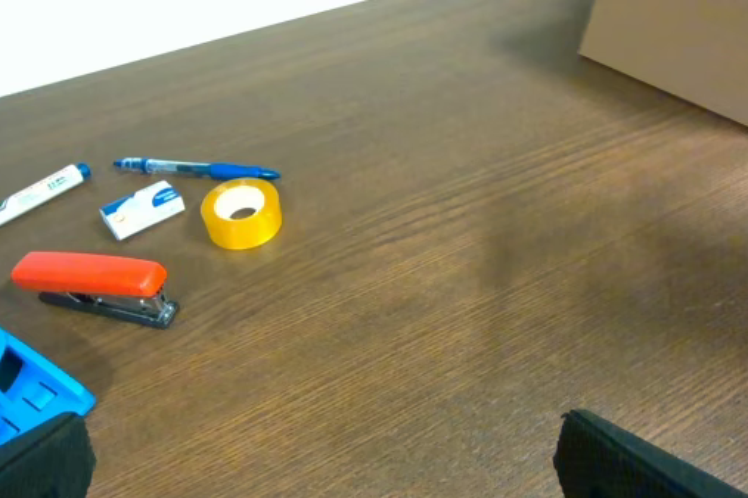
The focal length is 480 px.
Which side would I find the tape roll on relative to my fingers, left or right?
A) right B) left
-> B) left
